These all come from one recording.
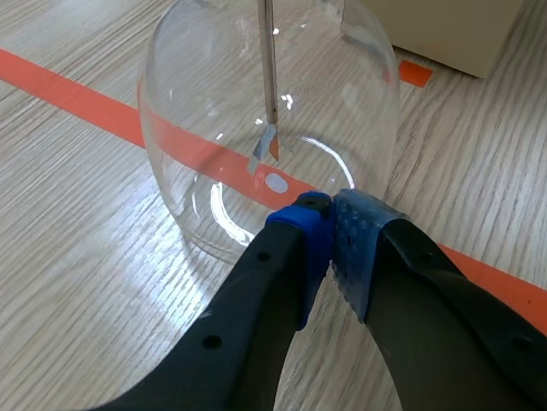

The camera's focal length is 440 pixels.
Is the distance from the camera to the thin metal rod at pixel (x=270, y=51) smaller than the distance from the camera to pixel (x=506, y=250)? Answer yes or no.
Yes
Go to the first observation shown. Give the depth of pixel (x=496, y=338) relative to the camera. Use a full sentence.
The scene depth at pixel (x=496, y=338) is 2.7 inches.
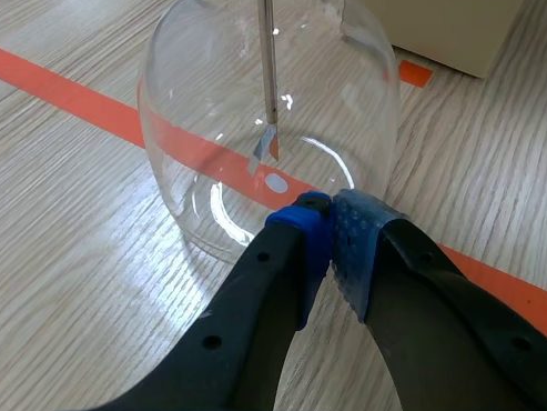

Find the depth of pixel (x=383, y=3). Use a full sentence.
Relative to the camera, pixel (x=383, y=3) sits at a depth of 9.8 inches.
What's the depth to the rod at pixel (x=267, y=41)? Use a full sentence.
Looking through the camera, the rod at pixel (x=267, y=41) is about 4.5 inches away.
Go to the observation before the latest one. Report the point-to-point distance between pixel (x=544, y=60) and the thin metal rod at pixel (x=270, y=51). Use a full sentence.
The thin metal rod at pixel (x=270, y=51) lies at a distance from pixel (x=544, y=60) of about 8.9 inches.
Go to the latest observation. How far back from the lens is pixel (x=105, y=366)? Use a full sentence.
Relative to the camera, pixel (x=105, y=366) sits at a depth of 6.4 inches.
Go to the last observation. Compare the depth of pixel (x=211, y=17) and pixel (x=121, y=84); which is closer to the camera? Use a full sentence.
Between pixel (x=211, y=17) and pixel (x=121, y=84), the lens is nearest to pixel (x=211, y=17).
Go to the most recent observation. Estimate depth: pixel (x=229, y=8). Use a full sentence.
Pixel (x=229, y=8) is at a depth of 4.4 inches.
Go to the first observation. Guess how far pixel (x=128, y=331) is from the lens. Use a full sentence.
From where the picture was taken, pixel (x=128, y=331) is about 6.6 inches away.
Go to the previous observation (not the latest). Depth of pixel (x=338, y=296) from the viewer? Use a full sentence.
Looking through the camera, pixel (x=338, y=296) is about 6.8 inches away.
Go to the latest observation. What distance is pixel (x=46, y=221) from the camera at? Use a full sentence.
The scene depth at pixel (x=46, y=221) is 7.8 inches.
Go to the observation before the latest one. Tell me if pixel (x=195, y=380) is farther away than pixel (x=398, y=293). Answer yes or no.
No
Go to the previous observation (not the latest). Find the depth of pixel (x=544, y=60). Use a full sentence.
From the lens, pixel (x=544, y=60) is about 10.2 inches away.
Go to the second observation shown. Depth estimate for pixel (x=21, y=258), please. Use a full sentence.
The z-distance from the camera to pixel (x=21, y=258) is 7.4 inches.
